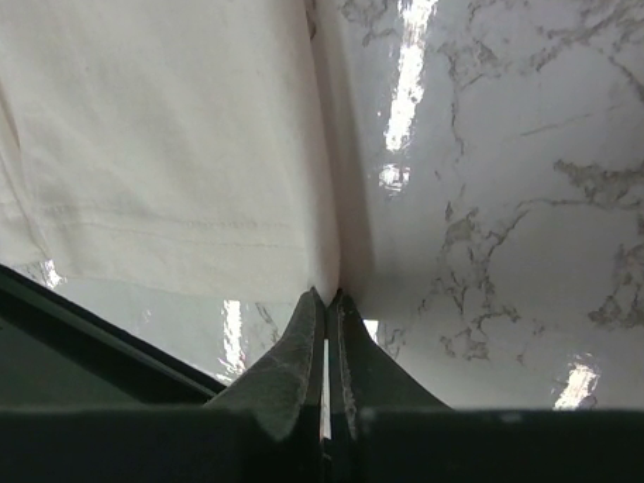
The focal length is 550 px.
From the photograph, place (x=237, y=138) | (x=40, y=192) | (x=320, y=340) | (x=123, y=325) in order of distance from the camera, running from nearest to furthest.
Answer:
(x=320, y=340), (x=237, y=138), (x=40, y=192), (x=123, y=325)

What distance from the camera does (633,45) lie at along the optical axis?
0.092 meters

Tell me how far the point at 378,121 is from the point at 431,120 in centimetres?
1.3

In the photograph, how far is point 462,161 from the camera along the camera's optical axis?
11.7 centimetres

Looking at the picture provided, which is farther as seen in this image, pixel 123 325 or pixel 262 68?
pixel 123 325

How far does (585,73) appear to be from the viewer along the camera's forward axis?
0.097 metres

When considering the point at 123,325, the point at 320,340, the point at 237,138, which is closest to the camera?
the point at 320,340

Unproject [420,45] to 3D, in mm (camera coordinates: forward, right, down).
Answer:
(110, 20, -40)

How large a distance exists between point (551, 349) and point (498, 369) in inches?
0.60

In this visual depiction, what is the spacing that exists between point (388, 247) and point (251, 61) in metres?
0.056

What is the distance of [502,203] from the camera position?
0.117 meters

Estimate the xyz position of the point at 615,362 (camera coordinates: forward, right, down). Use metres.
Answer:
(0.120, 0.065, 0.027)

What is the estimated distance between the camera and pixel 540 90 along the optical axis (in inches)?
4.04

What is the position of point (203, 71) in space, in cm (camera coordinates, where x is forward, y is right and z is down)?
(14.0, -3.0, -4.3)

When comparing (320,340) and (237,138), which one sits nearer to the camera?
(320,340)

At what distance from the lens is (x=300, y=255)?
15.1 centimetres

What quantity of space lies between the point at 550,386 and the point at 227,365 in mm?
109

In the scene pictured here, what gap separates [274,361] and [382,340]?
60mm

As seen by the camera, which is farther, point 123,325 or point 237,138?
point 123,325

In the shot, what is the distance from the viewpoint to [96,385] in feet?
0.813

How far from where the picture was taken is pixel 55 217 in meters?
0.196

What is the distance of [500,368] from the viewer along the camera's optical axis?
0.446 ft

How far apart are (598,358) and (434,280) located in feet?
0.131
